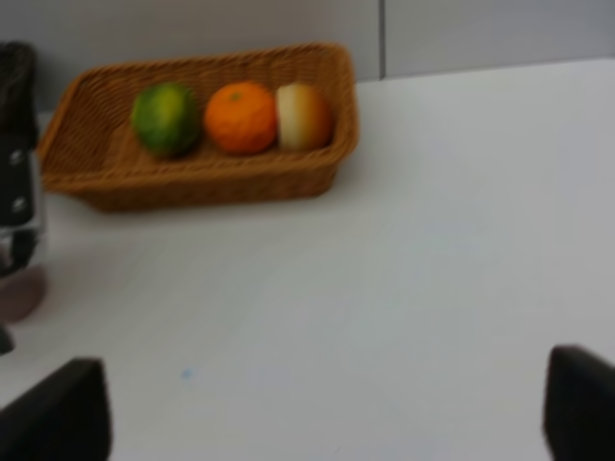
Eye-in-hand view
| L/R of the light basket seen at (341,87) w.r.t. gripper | right |
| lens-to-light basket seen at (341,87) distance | 50.3 centimetres |
